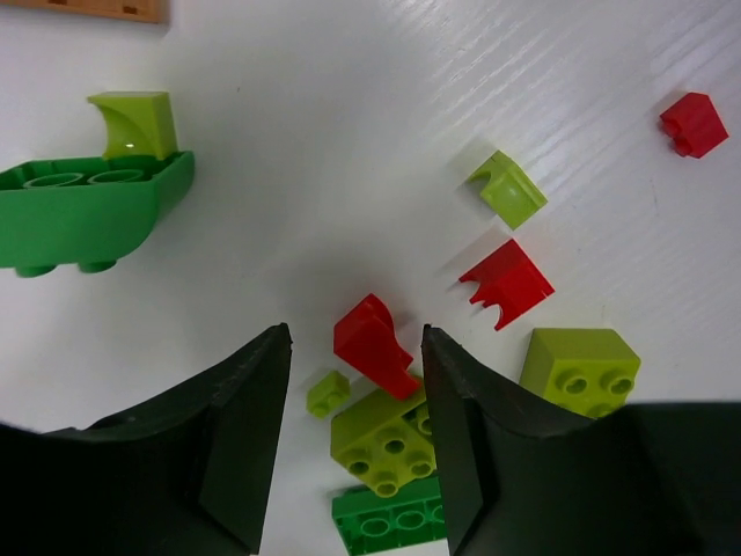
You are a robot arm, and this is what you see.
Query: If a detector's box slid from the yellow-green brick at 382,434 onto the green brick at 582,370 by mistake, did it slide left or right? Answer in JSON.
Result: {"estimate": "right"}
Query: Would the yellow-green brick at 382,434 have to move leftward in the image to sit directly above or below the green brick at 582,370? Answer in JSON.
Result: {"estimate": "no"}
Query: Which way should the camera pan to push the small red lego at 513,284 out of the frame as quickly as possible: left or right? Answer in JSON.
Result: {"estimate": "left"}
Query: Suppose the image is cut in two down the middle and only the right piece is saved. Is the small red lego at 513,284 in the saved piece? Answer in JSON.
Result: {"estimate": "yes"}
